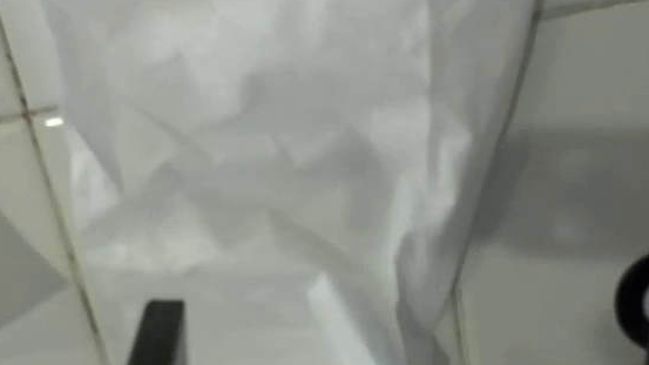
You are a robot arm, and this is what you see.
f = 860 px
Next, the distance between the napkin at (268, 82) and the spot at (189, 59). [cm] 2.2 cm
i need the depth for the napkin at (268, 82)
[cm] 22.8 cm
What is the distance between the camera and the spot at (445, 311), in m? 0.261 m
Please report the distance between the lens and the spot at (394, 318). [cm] 25.9 cm
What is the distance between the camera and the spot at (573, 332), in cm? 26.3 cm
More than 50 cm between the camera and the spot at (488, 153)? nope
